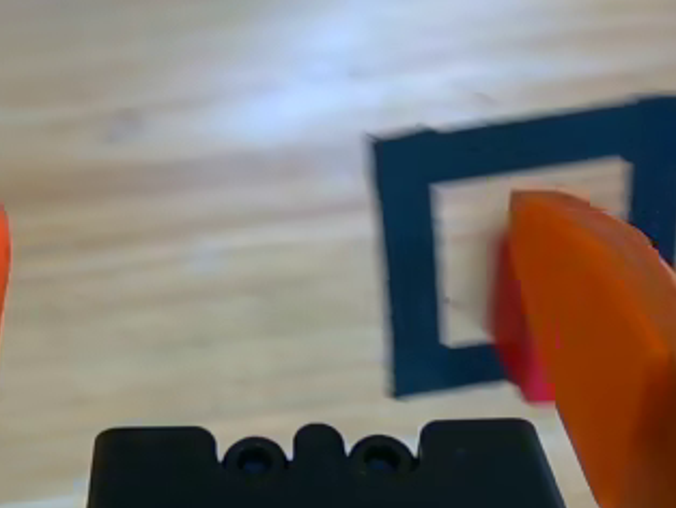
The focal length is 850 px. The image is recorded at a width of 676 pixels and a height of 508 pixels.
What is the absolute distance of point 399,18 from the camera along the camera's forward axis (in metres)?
0.26

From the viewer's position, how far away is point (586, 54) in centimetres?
27.0

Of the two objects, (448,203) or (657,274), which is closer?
(657,274)

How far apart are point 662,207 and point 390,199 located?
0.09 meters

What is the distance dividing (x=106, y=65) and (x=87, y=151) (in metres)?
0.03

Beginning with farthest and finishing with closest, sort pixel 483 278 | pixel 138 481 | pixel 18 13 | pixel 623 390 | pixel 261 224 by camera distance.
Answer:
pixel 483 278 > pixel 261 224 > pixel 18 13 > pixel 623 390 > pixel 138 481

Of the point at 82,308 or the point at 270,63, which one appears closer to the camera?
the point at 270,63

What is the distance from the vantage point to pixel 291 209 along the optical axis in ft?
0.92

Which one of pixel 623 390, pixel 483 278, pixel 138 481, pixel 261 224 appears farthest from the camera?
pixel 483 278

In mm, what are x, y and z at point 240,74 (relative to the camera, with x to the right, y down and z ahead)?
(-30, -55, 256)

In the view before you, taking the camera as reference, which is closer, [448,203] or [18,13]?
[18,13]

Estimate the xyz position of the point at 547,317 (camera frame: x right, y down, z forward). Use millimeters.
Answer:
(31, 9, 133)

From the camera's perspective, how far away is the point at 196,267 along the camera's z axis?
0.937 ft

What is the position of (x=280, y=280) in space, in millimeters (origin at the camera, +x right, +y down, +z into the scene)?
(-20, 9, 293)

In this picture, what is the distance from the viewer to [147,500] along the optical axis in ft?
0.24

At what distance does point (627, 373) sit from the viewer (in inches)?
4.37

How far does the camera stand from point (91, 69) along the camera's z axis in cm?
24.9

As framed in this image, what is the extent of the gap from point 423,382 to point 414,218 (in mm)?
67

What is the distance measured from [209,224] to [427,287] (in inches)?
3.09

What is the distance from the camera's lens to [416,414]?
12.86 inches

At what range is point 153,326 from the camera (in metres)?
0.29

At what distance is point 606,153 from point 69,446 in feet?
0.71

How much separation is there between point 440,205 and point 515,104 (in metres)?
0.04
